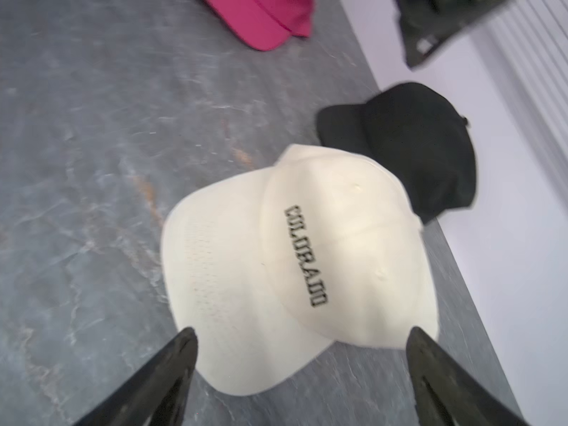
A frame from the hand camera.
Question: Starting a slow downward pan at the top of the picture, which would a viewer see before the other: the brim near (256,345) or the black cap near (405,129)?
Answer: the black cap

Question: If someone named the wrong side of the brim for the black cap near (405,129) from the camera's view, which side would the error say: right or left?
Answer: left

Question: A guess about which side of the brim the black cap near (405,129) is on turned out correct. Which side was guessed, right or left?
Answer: right

